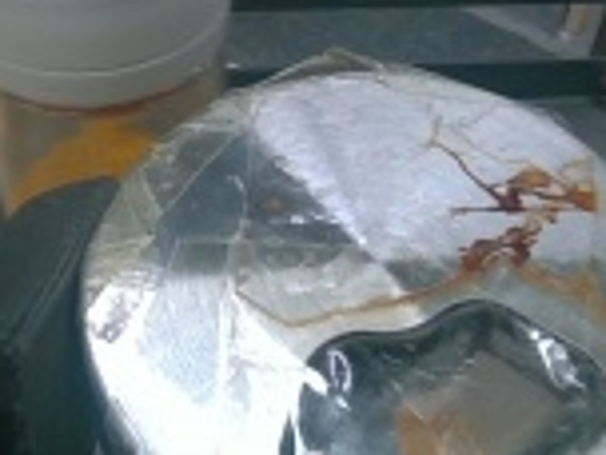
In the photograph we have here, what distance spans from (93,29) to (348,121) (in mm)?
74

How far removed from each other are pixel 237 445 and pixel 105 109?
0.335 ft

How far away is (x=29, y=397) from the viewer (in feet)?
0.234

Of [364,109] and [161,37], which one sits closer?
[364,109]

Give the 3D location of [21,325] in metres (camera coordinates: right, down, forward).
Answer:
(-0.023, 0.008, 0.071)

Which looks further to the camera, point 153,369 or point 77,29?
point 77,29

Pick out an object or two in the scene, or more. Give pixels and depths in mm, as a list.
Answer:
- foil-topped jar (388, 301): 75 mm

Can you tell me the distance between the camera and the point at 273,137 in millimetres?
88

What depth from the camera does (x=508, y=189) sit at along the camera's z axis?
82 mm

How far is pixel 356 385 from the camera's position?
71mm

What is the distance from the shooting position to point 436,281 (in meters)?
0.076

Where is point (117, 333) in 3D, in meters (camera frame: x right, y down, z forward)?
(-0.016, 0.009, 0.076)

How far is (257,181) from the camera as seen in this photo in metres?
0.084

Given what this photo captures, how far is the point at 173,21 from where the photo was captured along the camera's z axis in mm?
150

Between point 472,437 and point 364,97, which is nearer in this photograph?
point 472,437

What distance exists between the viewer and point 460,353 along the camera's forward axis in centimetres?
7.3

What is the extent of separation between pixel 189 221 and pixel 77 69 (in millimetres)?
80
